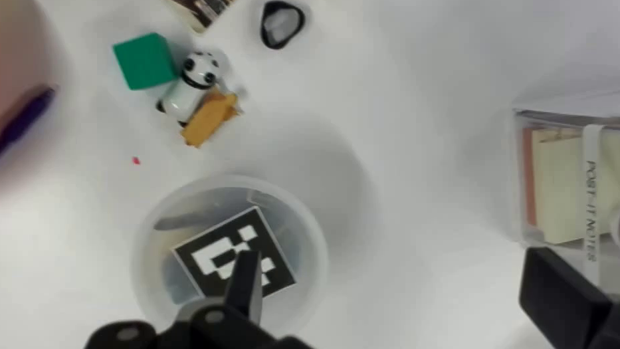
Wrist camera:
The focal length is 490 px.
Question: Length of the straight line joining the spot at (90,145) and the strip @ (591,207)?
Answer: I get 33.2 centimetres.

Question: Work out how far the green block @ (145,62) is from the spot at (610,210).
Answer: My estimate is 29.2 centimetres.

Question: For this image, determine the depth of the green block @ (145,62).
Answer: Estimated at 31.8 centimetres.

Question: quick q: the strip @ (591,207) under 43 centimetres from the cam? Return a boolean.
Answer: true

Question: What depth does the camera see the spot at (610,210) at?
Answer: I'd say 27.3 centimetres.

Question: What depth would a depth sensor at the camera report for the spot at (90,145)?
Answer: Around 35.4 centimetres.

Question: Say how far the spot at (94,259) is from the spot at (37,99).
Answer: I get 12.4 centimetres.

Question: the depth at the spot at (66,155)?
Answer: Its depth is about 35.4 centimetres.

